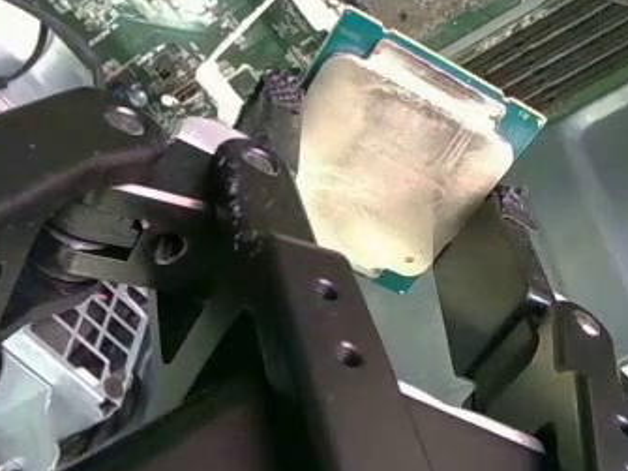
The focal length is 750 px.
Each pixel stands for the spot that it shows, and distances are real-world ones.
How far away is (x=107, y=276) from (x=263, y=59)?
0.229 metres

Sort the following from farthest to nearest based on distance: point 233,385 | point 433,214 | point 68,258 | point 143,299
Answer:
1. point 143,299
2. point 433,214
3. point 68,258
4. point 233,385

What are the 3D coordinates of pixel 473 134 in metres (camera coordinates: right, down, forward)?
(0.030, -0.019, 0.140)

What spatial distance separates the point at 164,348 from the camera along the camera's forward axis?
107mm

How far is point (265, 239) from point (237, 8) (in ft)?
0.760

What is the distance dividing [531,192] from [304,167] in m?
0.187

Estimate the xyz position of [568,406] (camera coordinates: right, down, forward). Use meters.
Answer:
(0.033, 0.022, 0.095)

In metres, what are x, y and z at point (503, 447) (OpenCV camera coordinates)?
(0.023, 0.025, 0.089)

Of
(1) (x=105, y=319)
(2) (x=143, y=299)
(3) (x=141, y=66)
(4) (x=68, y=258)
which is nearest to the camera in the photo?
(4) (x=68, y=258)

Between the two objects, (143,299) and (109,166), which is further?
(143,299)

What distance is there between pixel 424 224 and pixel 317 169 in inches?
1.00

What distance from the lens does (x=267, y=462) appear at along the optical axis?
7.1cm

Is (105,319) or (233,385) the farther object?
(105,319)

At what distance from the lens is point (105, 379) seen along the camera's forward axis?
33.9 cm

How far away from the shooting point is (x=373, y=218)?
0.152 m

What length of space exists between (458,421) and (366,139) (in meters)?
0.066

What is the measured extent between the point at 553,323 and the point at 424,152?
1.70 inches

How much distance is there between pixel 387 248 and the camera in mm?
156

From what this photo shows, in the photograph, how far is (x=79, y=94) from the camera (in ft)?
0.342

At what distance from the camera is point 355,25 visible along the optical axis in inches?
5.23

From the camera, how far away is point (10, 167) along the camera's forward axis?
0.085 meters

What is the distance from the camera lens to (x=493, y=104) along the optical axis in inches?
5.50

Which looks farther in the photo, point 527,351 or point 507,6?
point 507,6
